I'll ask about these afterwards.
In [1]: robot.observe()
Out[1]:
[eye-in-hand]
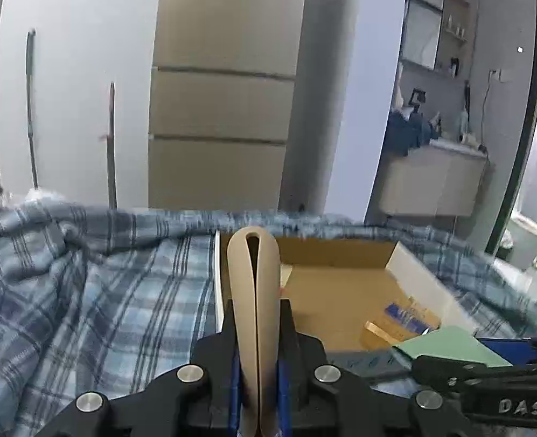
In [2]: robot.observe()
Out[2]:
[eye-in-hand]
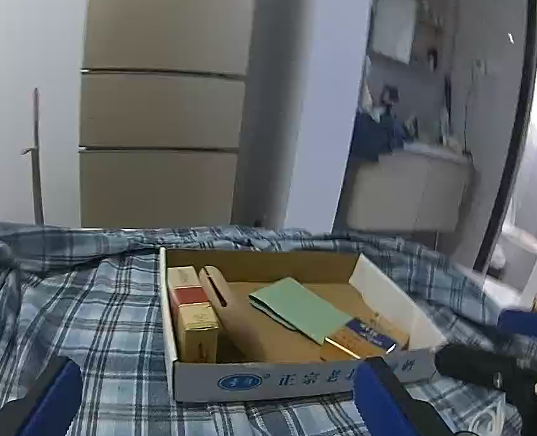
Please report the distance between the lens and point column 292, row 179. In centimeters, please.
roughly 149 cm

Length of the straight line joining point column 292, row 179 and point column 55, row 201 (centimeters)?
roughly 101 cm

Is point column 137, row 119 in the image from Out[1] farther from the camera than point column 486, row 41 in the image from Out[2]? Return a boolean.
false

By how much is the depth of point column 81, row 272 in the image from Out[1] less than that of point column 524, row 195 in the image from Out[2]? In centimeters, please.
217 cm

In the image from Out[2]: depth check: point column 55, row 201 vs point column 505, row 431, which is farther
point column 55, row 201

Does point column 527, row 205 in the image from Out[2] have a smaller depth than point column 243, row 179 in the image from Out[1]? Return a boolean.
false

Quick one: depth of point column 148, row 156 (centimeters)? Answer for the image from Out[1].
roughly 113 cm

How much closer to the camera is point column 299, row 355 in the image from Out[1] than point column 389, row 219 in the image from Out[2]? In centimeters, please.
167 cm

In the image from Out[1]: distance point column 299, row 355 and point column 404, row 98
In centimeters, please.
roughly 200 cm

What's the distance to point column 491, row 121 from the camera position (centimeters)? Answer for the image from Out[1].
roughly 173 cm

